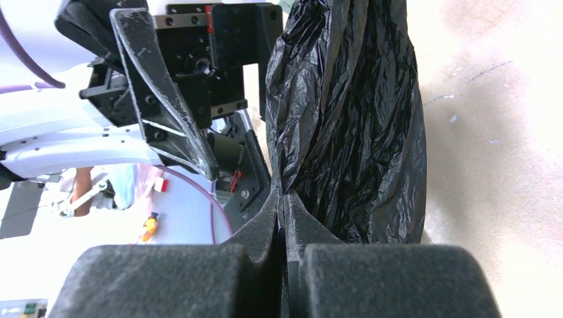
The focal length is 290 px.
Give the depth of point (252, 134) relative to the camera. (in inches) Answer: 20.1 in.
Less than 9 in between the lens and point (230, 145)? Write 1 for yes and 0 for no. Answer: 0
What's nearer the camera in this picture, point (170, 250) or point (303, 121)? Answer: Point (170, 250).
